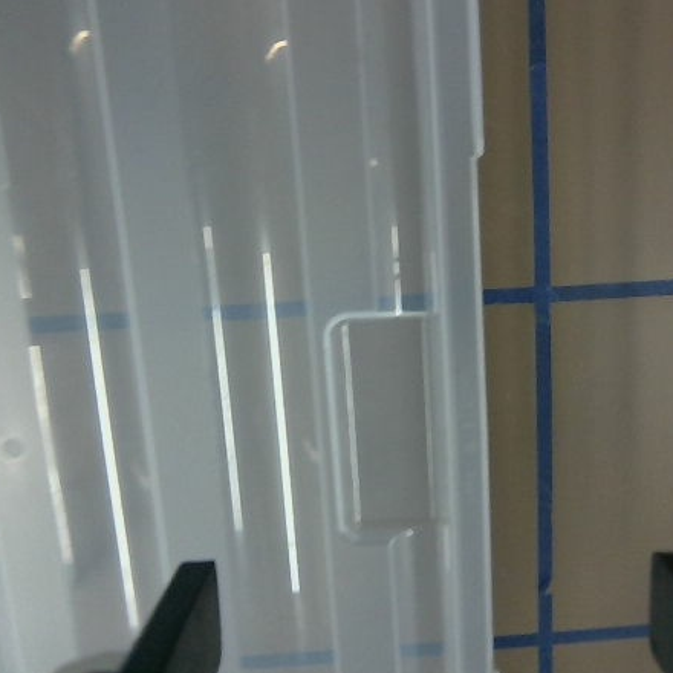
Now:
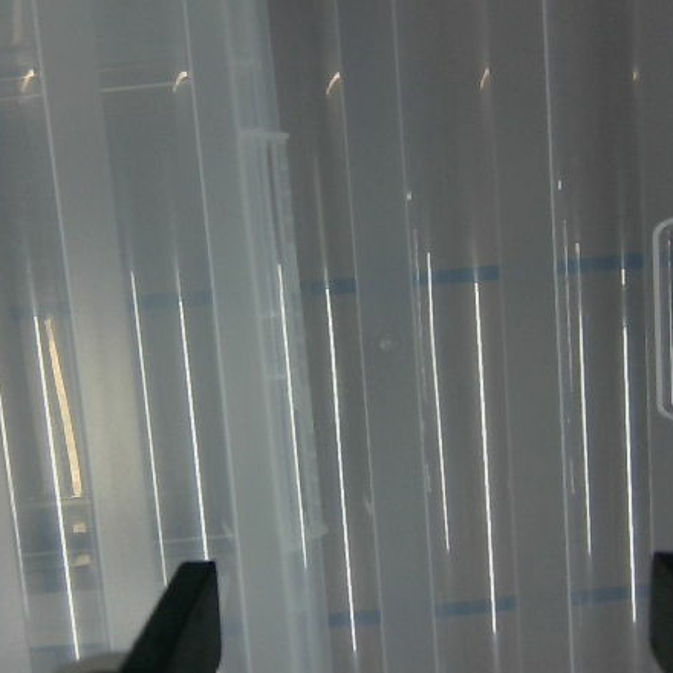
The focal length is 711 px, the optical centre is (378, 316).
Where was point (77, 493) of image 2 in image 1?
out of view
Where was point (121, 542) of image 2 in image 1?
out of view
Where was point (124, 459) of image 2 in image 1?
out of view
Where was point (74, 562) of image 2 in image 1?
out of view
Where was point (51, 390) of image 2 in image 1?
out of view
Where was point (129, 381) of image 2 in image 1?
out of view
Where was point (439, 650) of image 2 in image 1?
out of view
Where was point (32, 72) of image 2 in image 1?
out of view
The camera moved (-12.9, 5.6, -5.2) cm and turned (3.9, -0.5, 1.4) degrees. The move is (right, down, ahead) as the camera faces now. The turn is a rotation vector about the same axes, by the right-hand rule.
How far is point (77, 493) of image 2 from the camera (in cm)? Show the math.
In image 1: out of view, so can't triangulate
Depth by eye ≈ 47.6 cm
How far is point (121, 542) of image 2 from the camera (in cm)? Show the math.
In image 1: out of view, so can't triangulate
Depth by eye ≈ 48.0 cm
